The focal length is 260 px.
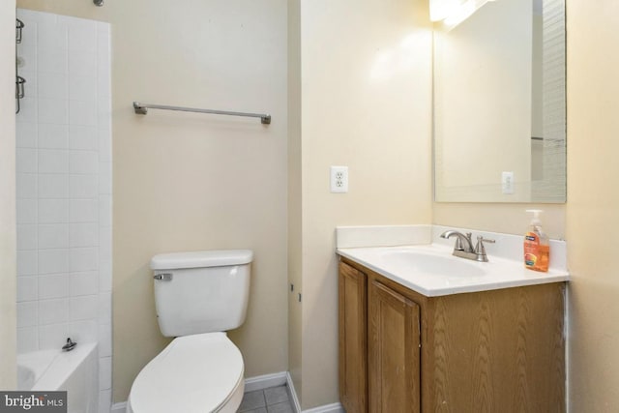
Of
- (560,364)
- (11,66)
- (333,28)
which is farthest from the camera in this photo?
(333,28)

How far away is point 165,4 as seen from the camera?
4.38 ft

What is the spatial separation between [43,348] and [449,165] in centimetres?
211

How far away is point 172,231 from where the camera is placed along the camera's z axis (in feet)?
4.42

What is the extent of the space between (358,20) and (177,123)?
1042 mm

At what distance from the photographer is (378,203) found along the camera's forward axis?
1.31 meters

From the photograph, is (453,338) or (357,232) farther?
(357,232)

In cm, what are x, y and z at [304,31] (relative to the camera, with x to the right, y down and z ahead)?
(-2, -81, 121)

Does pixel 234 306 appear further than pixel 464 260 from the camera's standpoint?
Yes

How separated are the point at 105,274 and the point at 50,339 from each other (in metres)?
0.36

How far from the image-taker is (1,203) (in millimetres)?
619

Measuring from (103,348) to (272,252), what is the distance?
923mm

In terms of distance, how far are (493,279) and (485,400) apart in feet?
1.10

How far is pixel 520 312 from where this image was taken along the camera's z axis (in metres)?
0.77

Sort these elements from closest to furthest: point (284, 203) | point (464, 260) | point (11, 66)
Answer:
point (11, 66)
point (464, 260)
point (284, 203)

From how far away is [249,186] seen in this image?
1.46 metres

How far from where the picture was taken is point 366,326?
1.02m

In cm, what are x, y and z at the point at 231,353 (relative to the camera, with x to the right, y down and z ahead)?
(-32, 60, 107)

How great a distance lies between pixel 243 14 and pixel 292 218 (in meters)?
1.16

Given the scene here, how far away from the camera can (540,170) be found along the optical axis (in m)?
0.92

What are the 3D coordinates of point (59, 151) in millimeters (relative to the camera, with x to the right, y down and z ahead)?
(-1162, -256, 1210)

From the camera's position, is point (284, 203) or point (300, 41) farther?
point (284, 203)

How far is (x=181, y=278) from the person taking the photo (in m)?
1.21
